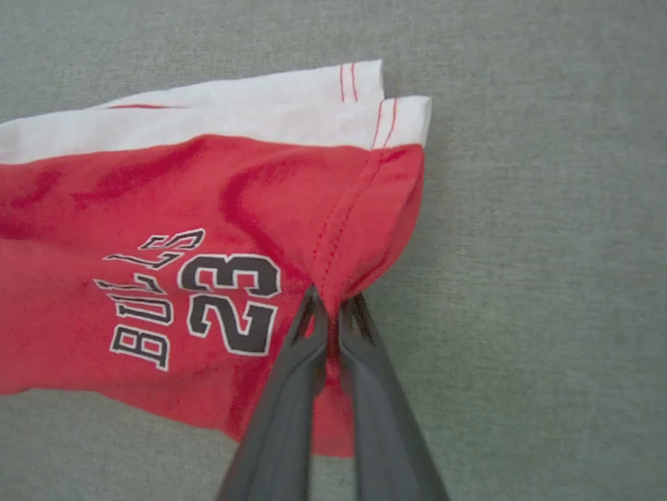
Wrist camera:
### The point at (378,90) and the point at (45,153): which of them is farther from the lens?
the point at (45,153)

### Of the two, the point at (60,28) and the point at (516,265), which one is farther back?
the point at (60,28)

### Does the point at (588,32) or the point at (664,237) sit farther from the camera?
the point at (588,32)

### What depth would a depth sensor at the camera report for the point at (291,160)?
approx. 13.9 cm

